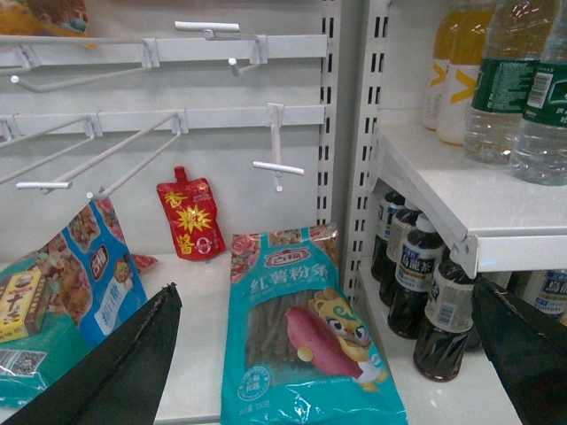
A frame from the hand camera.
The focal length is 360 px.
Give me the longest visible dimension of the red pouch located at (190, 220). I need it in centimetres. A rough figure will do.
approximately 18 cm
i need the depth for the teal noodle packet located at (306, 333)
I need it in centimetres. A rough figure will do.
approximately 45 cm
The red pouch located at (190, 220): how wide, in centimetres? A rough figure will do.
approximately 9 cm
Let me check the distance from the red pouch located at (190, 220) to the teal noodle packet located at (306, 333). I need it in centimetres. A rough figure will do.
approximately 31 cm
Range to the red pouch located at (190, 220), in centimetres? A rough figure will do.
approximately 64 cm
